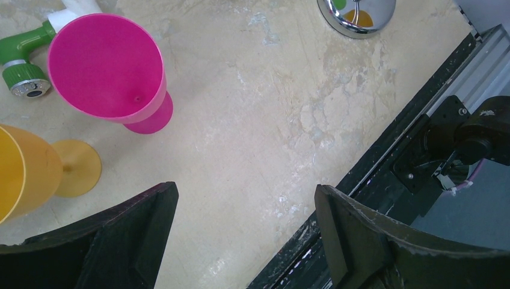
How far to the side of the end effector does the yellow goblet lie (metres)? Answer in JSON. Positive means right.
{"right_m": -0.168}
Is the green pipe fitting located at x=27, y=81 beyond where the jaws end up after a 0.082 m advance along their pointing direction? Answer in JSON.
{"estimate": true}
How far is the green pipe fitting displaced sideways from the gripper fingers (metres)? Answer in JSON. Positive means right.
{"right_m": -0.260}
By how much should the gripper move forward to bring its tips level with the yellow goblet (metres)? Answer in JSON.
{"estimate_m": 0.046}
